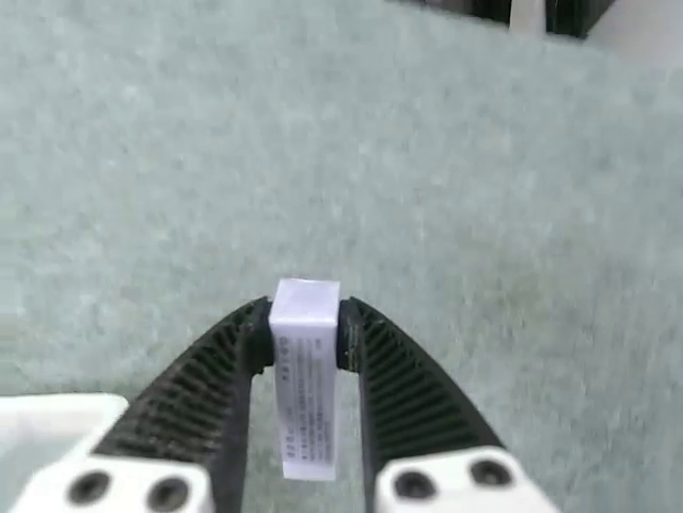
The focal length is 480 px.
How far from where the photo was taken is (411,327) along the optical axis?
0.939 ft

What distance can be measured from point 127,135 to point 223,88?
0.068m

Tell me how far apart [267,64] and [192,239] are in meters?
0.131

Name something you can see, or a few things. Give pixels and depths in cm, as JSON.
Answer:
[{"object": "small white block", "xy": [307, 394], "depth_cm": 13.7}]

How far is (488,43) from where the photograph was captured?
1.130ft

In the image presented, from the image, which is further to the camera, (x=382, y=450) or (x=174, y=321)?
(x=174, y=321)

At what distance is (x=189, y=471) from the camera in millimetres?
75

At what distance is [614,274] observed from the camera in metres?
0.304

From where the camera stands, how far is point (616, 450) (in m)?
0.276

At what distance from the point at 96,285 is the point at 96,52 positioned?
157 mm

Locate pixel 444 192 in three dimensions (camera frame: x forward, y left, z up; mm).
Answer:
(311, -70, 38)

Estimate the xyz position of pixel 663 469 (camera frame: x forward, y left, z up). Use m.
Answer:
(0.274, -0.187, -0.124)

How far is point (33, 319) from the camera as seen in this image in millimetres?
272

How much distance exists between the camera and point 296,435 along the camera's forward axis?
145mm

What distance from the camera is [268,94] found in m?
0.322

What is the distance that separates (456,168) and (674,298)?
158 millimetres

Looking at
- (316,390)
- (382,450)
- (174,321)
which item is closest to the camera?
(382,450)

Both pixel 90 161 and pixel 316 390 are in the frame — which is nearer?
pixel 316 390
